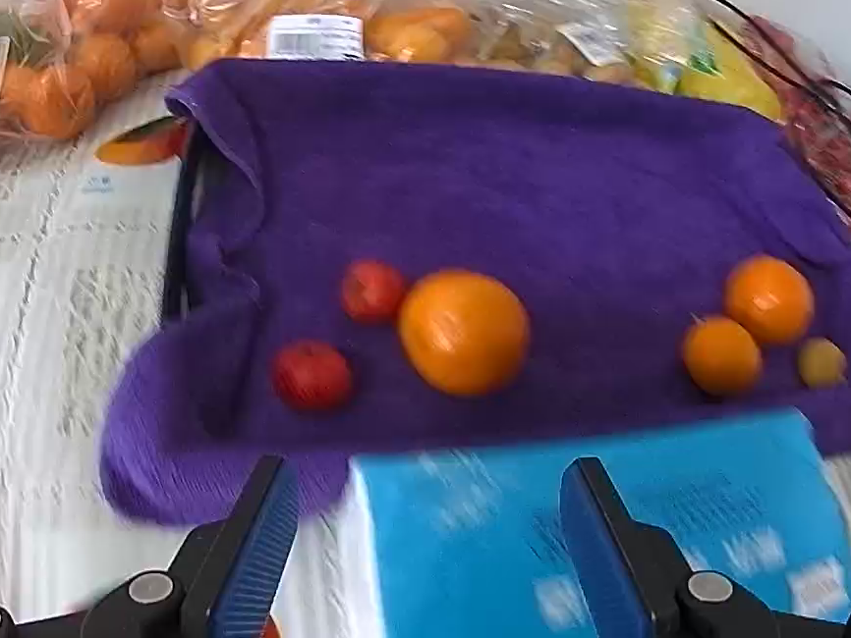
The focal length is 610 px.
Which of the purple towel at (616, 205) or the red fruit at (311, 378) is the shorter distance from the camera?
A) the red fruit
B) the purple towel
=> A) the red fruit
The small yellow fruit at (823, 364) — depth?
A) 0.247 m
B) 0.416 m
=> A) 0.247 m
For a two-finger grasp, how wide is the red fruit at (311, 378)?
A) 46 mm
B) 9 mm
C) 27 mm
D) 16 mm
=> C) 27 mm
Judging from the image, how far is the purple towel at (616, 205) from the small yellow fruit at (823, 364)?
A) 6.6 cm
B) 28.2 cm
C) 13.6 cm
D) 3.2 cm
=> C) 13.6 cm
